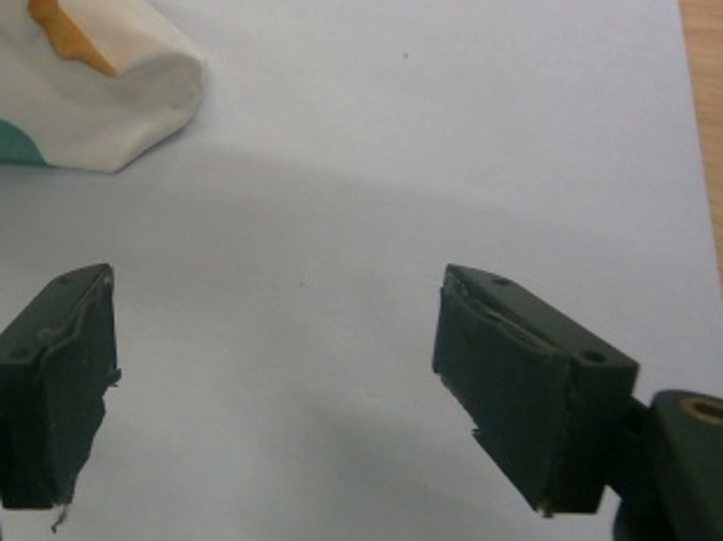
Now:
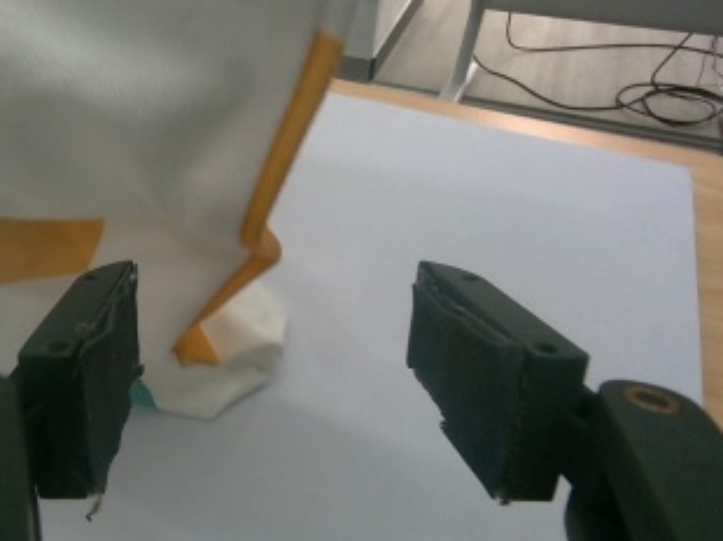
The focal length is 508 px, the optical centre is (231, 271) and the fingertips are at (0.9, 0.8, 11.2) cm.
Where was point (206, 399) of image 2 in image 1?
[107, 145]
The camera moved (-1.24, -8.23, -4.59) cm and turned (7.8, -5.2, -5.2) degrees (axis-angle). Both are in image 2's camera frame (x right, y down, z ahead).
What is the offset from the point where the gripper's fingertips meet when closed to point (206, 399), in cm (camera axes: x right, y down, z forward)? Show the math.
Same point in image 1: (107, 145)
Lens distortion: small
Corrected for the turn = (107, 145) rotated by (-7.8, 5.2, 5.2) degrees = (166, 210)
Parallax in y = 210 − 399 = -189 px
Pixels from centre = 210 − 271 = -61 px
Depth = (focal length × move down − pixels from centre × move ahead) ÷ parallax = (508 × (-8.23) − (-61) × (-4.59)) ÷ (-189) = (-4180.84 − 279.99) ÷ (-189) = -4460.83 ÷ (-189) = 23.6 cm
Right of the camera = (x − centre x) × depth ÷ focal length = (206 − 231) × 23.6 ÷ 508 = -1.2 cm
Down from the camera = (y − centre y) × depth ÷ focal length = (399 − 271) × 23.6 ÷ 508 = 5.9 cm
Offset = (right, down, depth) − fingertips = (-1.2, 5.9, 23.6) − (0.9, 0.8, 11.2) = (-2.1, 5.1, 12.4) cm
Between the fingers? no
